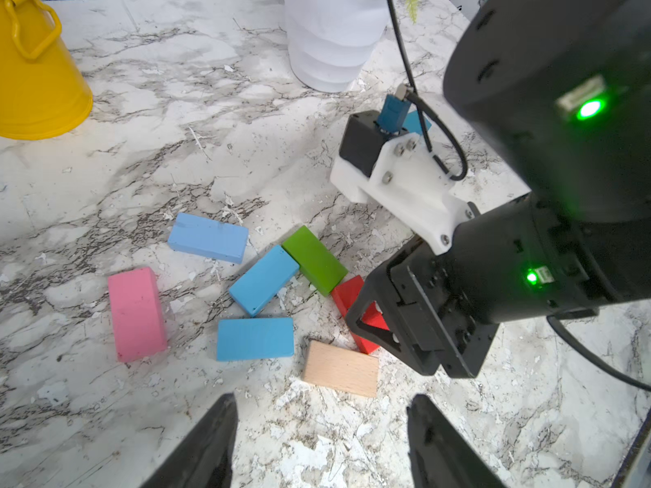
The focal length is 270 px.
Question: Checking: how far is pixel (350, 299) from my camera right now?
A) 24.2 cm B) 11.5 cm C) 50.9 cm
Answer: A) 24.2 cm

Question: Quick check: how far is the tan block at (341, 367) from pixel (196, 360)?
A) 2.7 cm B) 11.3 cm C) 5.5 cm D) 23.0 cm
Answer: B) 11.3 cm

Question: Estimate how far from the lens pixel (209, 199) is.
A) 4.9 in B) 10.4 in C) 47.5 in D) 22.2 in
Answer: B) 10.4 in

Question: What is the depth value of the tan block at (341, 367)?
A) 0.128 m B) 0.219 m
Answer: B) 0.219 m

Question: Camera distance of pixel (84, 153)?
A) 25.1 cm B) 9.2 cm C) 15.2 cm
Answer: A) 25.1 cm

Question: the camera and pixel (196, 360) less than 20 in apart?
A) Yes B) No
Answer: A) Yes

